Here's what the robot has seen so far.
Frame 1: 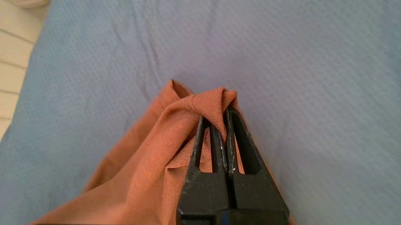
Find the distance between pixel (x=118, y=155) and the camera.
Approximately 23.4 cm.
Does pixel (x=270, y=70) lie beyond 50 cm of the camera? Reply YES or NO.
NO.
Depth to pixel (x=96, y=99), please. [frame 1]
Approximately 27.6 cm.
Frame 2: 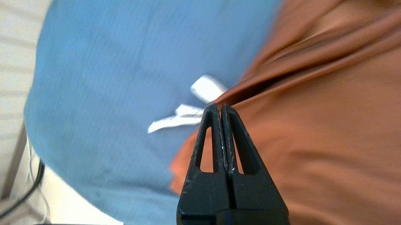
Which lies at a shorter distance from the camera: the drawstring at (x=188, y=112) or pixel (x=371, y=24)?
Pixel (x=371, y=24).
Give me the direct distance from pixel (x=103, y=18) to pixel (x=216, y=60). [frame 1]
Approximately 18.6 cm.
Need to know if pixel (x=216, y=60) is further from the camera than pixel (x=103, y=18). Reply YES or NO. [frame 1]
NO.
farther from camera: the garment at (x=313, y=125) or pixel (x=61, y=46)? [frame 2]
Pixel (x=61, y=46).
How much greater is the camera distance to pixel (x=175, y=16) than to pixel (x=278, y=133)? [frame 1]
Approximately 4.6 cm.
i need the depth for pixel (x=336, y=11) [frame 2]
Approximately 15.0 cm.
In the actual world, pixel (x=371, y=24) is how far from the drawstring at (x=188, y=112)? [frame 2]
Approximately 16.3 cm.
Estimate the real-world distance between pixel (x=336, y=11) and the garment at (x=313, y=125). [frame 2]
Approximately 8.9 cm.
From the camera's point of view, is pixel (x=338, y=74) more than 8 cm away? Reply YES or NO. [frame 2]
YES.
